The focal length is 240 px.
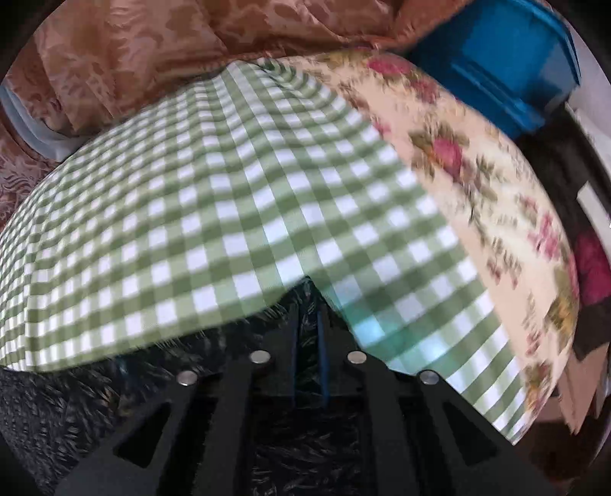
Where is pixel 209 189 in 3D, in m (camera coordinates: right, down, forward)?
(-0.074, -0.052, 0.168)

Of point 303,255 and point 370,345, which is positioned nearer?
point 370,345

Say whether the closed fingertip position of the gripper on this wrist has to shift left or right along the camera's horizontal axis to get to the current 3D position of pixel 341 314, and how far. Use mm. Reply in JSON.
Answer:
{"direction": "right", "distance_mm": 20}

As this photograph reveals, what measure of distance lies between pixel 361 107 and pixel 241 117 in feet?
0.418

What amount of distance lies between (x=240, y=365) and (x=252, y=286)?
0.073 m

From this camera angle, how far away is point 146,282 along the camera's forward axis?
0.450 ft

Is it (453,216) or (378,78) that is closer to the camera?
(453,216)

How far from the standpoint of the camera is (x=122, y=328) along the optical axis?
0.121m

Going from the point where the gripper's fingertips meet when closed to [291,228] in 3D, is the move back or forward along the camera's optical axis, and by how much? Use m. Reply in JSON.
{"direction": "forward", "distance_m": 0.027}

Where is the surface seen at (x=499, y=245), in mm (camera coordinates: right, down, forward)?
(162, -9, 145)

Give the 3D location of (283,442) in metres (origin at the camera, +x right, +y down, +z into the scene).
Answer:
(-0.009, 0.081, 0.078)

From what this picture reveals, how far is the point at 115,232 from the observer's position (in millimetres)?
153

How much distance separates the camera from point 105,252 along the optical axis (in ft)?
0.478

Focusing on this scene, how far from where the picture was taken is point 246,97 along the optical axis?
0.721ft

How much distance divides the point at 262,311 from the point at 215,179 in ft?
0.369

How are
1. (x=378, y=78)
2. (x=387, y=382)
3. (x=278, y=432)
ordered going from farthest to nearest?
(x=378, y=78)
(x=278, y=432)
(x=387, y=382)

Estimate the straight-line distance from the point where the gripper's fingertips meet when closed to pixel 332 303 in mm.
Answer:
19

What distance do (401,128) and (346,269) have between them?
0.544ft

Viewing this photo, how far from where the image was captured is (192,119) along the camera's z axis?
0.209m

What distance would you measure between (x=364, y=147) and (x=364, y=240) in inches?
3.75

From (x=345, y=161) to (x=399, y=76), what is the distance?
201mm

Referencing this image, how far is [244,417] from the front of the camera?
0.157 feet

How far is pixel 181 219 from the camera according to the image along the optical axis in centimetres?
15.8

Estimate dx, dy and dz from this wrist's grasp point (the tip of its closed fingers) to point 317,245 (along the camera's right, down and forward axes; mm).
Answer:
(8, -44, 22)

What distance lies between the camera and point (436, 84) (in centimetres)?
22.8

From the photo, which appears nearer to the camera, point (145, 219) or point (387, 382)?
point (387, 382)

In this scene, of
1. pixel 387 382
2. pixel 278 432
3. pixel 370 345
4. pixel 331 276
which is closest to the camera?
pixel 387 382
